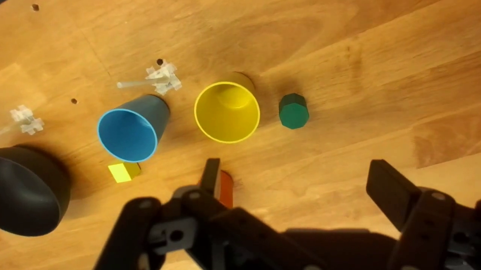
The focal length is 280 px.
Estimate how far from the lens the blue cup at pixel (134, 128) is. -> About 41.5 cm
will need to grip the green block at pixel (294, 116), how wide is it -> About 3.7 cm
How far into the scene is the yellow cup at pixel (227, 113), counting from the camera? -> About 39.0 cm
What depth does the camera see the green block at pixel (294, 116) at? -> About 36.2 cm
